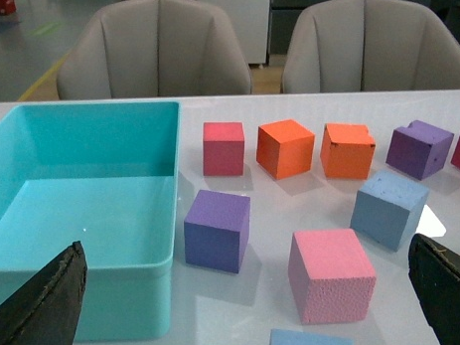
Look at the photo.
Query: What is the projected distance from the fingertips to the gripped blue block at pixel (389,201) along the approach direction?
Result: About 263 mm along the axis.
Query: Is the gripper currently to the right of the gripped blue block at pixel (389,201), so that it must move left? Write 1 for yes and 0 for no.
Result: 0
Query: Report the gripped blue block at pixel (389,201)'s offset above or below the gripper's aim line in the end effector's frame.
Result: You'd move 185 mm down.
